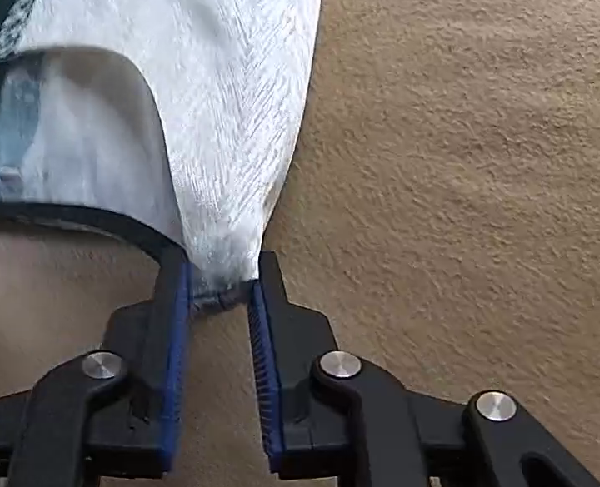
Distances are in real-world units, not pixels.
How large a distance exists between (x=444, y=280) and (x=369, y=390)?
81mm

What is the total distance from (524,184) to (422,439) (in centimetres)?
10.5

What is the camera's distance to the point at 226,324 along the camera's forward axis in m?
0.160

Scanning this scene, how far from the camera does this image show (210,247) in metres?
0.153

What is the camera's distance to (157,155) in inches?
6.54

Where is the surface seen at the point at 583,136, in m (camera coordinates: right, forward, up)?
(0.097, 0.148, 0.030)

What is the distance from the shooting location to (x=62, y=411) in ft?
0.211

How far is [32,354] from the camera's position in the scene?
192 millimetres

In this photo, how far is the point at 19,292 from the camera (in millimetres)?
201

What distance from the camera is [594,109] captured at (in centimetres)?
14.8

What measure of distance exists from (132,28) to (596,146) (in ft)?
0.582

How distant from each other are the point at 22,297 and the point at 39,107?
0.085 m

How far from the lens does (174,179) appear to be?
0.162 m

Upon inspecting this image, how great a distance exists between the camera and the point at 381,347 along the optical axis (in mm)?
148

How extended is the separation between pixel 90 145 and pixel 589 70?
186 millimetres

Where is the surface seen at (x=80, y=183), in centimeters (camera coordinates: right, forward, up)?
(-8.0, 17.3, 2.1)

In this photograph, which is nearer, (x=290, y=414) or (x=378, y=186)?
(x=290, y=414)

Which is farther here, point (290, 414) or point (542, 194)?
point (542, 194)

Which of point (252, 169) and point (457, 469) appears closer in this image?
point (457, 469)

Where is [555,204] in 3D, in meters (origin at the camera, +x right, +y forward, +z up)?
(0.083, 0.148, 0.009)

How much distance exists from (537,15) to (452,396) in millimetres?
132
